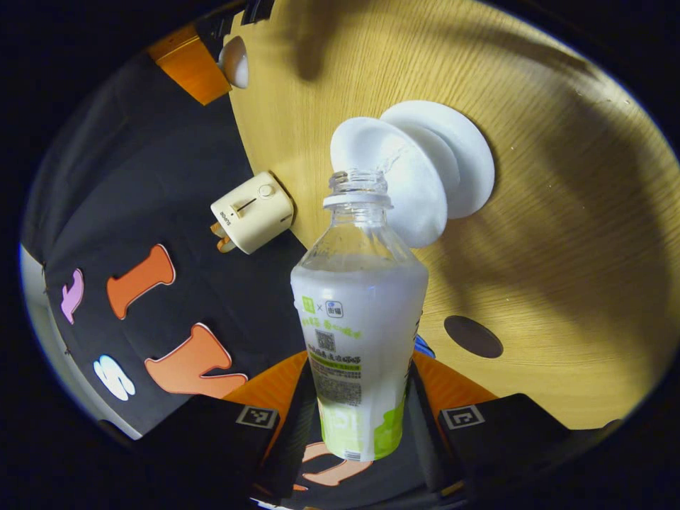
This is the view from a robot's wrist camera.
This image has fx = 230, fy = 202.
Query: The surface at (456, 332) to the surface at (469, 106), how far? A rough figure will do.
Result: 274 millimeters.
Query: Report the depth value at the surface at (485, 399). A rough figure will do.
Result: 65 millimeters.
Query: Tell me the distance from the viewpoint to the surface at (224, 302). A rough figure will do.
Result: 567 millimeters.
Query: Let me know the depth of the surface at (375, 93). A rough figure will do.
Result: 116 millimeters.
